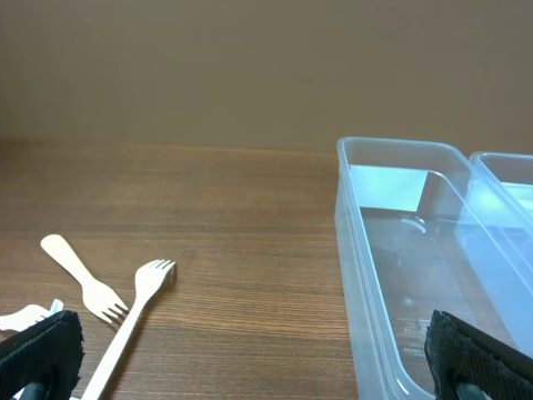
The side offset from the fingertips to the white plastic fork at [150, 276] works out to 9.8 centimetres left.
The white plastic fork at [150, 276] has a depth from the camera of 33.1 centimetres.
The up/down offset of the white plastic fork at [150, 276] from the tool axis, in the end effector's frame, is 13.6 centimetres down.
